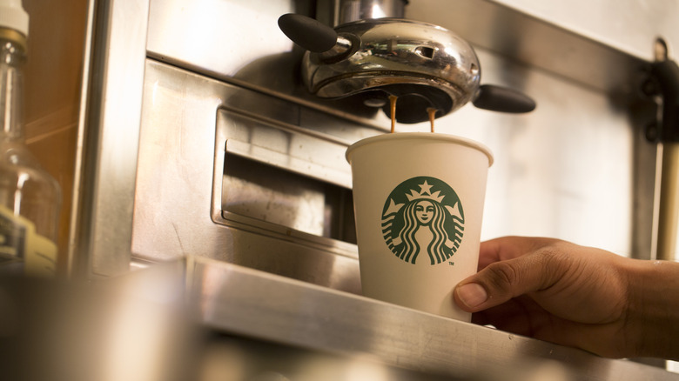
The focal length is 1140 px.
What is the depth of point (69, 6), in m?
0.721
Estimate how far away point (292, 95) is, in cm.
81.9
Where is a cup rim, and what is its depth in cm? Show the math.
Position in the image: (420, 137)
Edges: (352, 144), (491, 151)
Apparent size = sqrt((491 - 352)^2 + (151 - 144)^2) = 139 px
True size ≈ 8.6 cm
Distance = focal length * true size / apparent size = 1140 * 8.6 / 139 = 70.5 cm
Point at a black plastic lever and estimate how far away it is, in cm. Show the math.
Position in the image: (502, 99)
Edges: (475, 95), (534, 104)
Apparent size = sqrt((534 - 475)^2 + (104 - 95)^2) = 60 px
True size ≈ 4.5 cm
Distance = focal length * true size / apparent size = 1140 * 4.5 / 60 = 85.5 cm
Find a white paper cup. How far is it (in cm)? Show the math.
Position in the image: (418, 216)
Edges: (418, 132), (420, 310)
Apparent size = sqrt((420 - 418)^2 + (310 - 132)^2) = 178 px
True size ≈ 10.9 cm
Distance = focal length * true size / apparent size = 1140 * 10.9 / 178 = 69.8 cm
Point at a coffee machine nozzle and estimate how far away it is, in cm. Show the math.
Position in the image: (395, 66)
Edges: (280, 28), (534, 103)
Apparent size = sqrt((534 - 280)^2 + (103 - 28)^2) = 265 px
True size ≈ 18.1 cm
Distance = focal length * true size / apparent size = 1140 * 18.1 / 265 = 77.9 cm
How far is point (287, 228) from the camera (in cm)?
79.5
